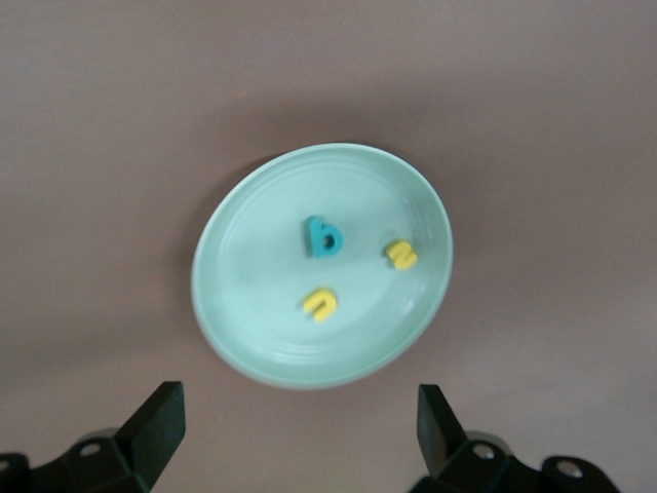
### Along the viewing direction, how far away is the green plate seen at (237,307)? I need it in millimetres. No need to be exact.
302

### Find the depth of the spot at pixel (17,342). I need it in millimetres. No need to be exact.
280

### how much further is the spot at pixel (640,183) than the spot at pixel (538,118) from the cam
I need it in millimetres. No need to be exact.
56

